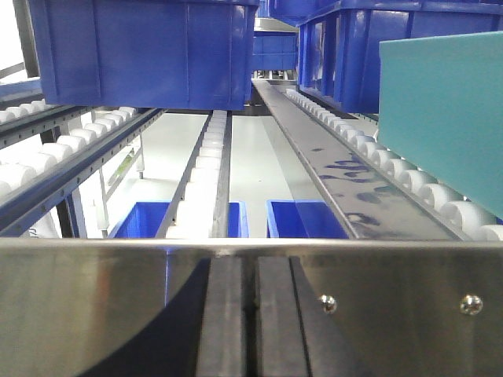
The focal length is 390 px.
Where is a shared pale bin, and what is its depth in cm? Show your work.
Pixel: (175, 54)
Endpoints: (38, 54), (251, 54)
Size in the image = 251 - 38 = 213 px
Actual size ≈ 32.2 cm
Distance = focal length * actual size / size in the image = 390 * 32.2 / 213 = 59.0 cm
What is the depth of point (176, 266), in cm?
15.9
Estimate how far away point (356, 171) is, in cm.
32.7
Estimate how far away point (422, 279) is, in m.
0.159
